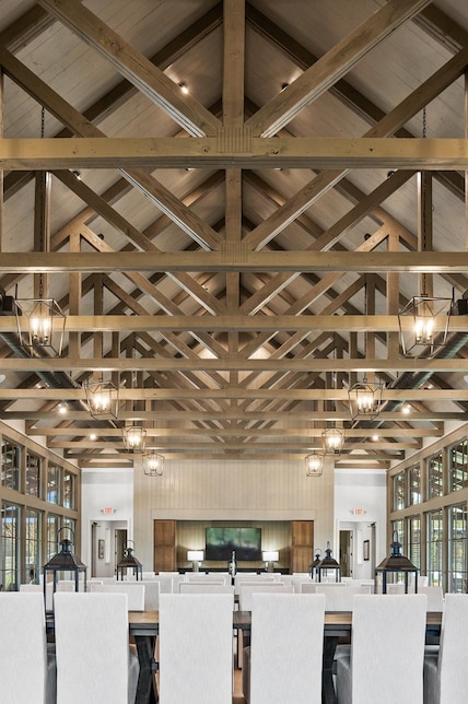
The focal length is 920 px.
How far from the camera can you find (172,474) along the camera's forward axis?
915 inches

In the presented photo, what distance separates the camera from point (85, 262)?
748 cm

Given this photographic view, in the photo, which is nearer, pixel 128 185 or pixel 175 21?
pixel 175 21

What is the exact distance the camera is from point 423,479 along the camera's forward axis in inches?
782

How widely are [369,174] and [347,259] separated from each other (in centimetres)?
395

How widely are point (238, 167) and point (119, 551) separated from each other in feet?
64.2

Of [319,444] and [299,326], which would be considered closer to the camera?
[299,326]

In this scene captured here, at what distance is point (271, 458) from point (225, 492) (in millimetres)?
1484

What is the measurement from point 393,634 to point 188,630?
4.14 feet

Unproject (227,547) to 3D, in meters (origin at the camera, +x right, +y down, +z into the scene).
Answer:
(-0.15, 4.99, 23.19)

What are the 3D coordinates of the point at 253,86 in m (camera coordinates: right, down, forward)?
(0.23, -3.24, 11.49)

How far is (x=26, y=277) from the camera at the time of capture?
13.0 metres

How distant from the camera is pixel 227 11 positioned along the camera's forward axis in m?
7.56

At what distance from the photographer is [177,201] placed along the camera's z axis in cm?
805

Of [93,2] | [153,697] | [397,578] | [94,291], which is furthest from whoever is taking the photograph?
[397,578]

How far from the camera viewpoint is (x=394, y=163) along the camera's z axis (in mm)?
5834

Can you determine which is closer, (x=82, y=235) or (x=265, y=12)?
(x=265, y=12)

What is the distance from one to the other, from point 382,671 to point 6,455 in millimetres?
13127

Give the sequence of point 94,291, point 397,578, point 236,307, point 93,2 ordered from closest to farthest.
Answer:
point 93,2 → point 236,307 → point 94,291 → point 397,578

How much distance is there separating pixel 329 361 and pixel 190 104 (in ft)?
20.8

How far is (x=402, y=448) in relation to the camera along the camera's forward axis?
1976cm

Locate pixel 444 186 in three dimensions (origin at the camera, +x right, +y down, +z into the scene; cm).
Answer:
(227, -178, 1005)

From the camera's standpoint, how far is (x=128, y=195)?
1224cm
